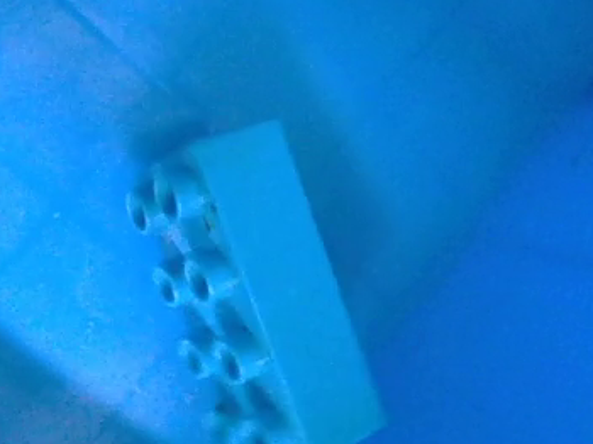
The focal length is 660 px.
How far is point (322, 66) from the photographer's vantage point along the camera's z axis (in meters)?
0.156

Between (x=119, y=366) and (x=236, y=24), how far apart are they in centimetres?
8.2

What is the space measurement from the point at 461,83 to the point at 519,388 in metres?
0.077

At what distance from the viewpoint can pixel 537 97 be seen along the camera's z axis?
7.05 inches

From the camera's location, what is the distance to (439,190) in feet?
0.563

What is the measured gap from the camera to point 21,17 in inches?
5.20

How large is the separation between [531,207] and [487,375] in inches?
1.90

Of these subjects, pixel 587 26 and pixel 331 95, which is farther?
pixel 587 26

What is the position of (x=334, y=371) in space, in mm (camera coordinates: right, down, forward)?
(8, 31, 136)

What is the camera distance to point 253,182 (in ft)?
0.416

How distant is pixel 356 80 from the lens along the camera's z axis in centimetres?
16.0

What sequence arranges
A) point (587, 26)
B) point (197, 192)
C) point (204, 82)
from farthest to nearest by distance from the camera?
point (587, 26)
point (204, 82)
point (197, 192)

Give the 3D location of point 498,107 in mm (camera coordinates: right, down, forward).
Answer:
(52, -29, 175)

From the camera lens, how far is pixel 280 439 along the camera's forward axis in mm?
137

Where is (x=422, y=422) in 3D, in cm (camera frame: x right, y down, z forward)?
(2.7, 4.4, 14.5)

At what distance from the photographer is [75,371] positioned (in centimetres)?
14.4

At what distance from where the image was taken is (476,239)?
0.568ft

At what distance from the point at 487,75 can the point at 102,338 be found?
114 millimetres

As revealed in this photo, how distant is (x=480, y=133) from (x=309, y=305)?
0.072 metres

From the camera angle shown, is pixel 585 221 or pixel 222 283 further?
pixel 585 221

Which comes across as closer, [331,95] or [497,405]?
[497,405]

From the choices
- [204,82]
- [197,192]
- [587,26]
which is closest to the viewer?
[197,192]

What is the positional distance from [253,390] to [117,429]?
0.035m
